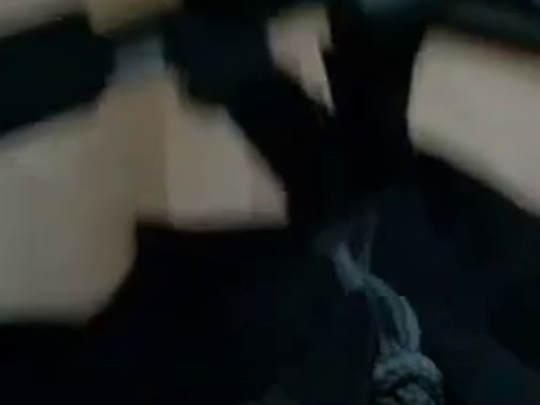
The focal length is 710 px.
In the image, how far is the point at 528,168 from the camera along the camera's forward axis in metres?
0.48

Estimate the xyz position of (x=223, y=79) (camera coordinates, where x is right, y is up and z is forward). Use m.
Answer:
(-0.012, 0.032, 0.184)

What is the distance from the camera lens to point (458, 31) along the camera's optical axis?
55.5 cm

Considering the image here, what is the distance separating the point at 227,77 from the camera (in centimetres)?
18.4

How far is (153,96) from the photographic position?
40.4cm

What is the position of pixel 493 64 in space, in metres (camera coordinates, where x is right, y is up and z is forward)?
(0.178, 0.109, 0.548)

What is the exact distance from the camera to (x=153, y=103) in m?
0.40

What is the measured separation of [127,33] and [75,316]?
162 millimetres

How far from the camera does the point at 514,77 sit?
546 mm

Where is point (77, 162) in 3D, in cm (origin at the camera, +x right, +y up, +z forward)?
(-9.5, 2.0, 36.0)

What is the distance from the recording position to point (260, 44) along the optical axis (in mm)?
187

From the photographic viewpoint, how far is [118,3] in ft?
1.46

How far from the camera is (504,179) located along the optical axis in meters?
0.46

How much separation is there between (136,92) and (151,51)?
0.738 ft

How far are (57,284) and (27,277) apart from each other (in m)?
0.01

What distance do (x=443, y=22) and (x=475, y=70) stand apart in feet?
0.15

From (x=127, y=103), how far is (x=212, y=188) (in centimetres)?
7.0
